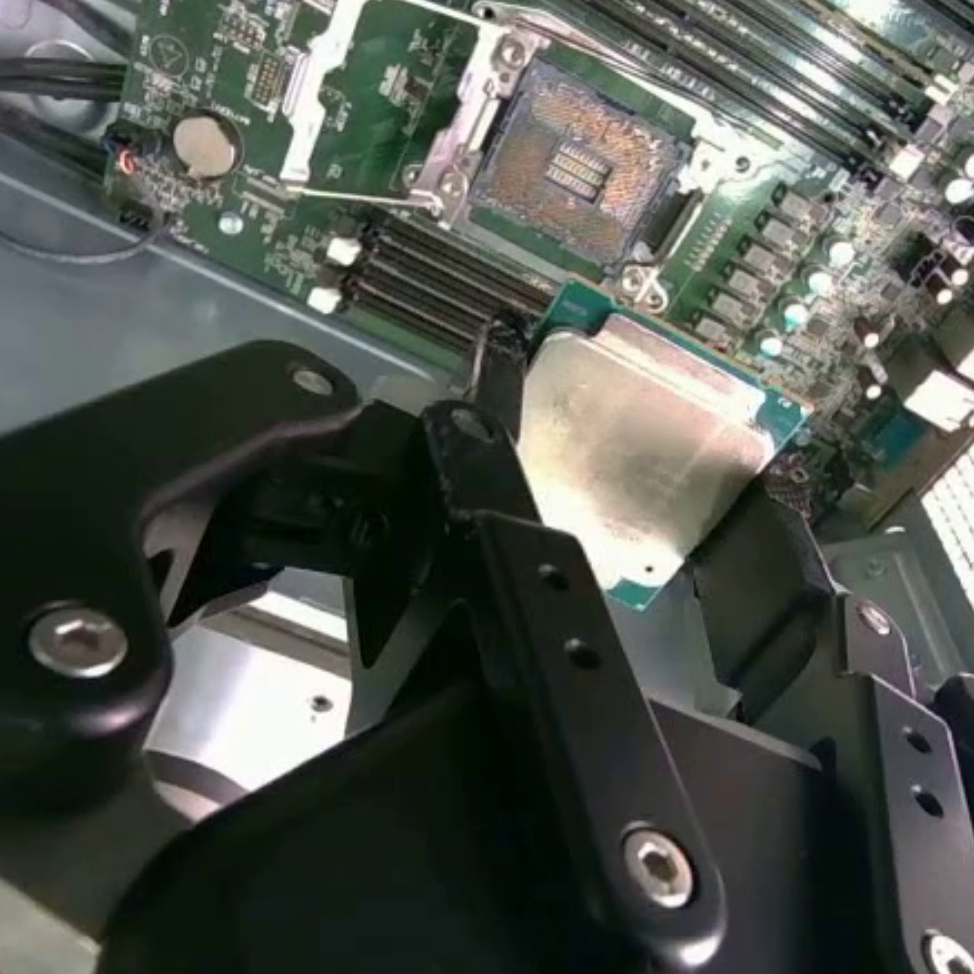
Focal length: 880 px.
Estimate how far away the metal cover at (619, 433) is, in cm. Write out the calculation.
Real size ≈ 4.2 cm
Endpoints: (534, 362), (719, 518)
Size in the image = √((719 − 534)² + (518 − 362)²) = 242 px
Depth = focal length × real size ÷ size in the image = 880 × 4.2 ÷ 242 = 15.3 cm
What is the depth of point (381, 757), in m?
0.070
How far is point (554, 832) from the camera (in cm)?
6.4
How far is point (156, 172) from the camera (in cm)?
30.0
